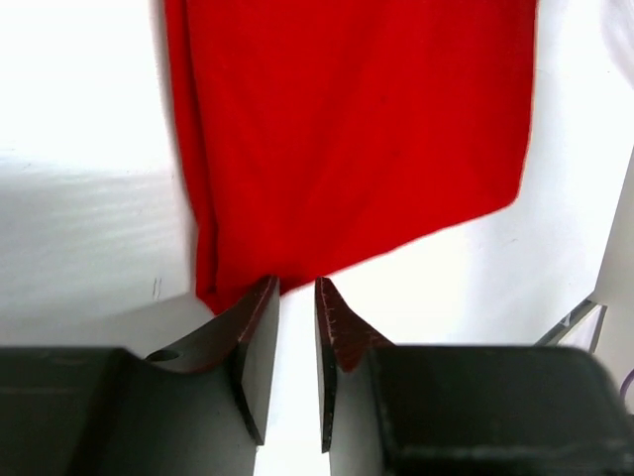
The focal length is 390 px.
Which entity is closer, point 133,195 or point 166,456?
point 166,456

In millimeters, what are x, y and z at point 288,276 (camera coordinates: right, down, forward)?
(-9, 15, 166)

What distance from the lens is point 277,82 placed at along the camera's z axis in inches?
5.43

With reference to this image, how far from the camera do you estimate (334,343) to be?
84 mm

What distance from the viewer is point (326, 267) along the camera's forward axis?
17.9 cm

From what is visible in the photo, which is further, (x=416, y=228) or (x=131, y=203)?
(x=416, y=228)

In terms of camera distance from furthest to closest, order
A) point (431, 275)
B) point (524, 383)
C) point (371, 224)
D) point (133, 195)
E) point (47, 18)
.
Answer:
point (431, 275), point (371, 224), point (133, 195), point (47, 18), point (524, 383)

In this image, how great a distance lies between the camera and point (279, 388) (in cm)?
18.6

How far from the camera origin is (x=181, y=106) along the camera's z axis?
0.12 m

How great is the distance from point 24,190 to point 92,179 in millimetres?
17

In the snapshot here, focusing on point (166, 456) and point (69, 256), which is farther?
point (69, 256)

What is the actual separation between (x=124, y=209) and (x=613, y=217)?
653mm

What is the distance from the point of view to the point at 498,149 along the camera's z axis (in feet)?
0.80

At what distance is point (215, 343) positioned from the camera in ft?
0.27

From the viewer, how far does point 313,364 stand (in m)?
0.20

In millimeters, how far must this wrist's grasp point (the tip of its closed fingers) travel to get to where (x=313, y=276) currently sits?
27

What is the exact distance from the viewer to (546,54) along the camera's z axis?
0.904 feet

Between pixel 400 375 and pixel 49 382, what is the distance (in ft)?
0.10

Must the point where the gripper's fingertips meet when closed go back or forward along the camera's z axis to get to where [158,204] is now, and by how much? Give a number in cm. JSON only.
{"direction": "back", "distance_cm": 2.5}

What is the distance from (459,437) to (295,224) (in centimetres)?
13.3

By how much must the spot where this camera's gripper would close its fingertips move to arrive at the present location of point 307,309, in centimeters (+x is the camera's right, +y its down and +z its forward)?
(0.4, 1.5, 3.4)

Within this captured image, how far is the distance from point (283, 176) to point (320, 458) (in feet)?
0.56

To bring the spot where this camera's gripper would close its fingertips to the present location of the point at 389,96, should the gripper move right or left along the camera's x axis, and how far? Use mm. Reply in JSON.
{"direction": "right", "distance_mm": 41}

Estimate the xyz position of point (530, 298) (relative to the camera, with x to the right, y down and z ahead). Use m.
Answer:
(0.229, 0.059, 0.400)

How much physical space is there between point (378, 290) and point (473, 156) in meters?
0.10

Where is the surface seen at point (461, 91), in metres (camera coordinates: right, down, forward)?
(0.081, -0.080, 0.206)

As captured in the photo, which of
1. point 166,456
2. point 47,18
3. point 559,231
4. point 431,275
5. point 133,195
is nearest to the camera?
point 166,456
